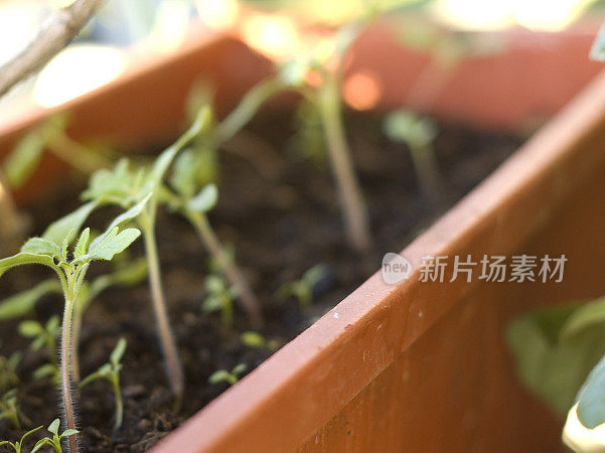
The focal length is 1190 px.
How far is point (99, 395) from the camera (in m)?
0.315
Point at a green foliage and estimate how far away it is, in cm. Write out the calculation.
Location: (112, 379)
Opposite edges: (114, 430), (119, 338)
Size in pixels = sqrt((119 - 114)^2 + (430 - 338)^2) = 92 px
Real size ≈ 2.3 cm
Distance = focal length * real size / size in pixels = 1190 * 2.3 / 92 = 29.8 cm
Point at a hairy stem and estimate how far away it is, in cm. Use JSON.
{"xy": [66, 391], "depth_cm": 27.7}
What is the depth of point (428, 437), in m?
0.332
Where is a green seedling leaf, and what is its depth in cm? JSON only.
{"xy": [4, 266], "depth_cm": 26.2}
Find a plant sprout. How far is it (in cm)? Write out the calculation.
Location: (147, 194)
Opposite edges: (141, 166), (177, 398)
Size in pixels = sqrt((177 - 141)^2 + (398 - 166)^2) = 235 px
Real size ≈ 6.0 cm
Distance = focal length * real size / size in pixels = 1190 * 6.0 / 235 = 30.4 cm
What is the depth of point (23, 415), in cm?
31.0
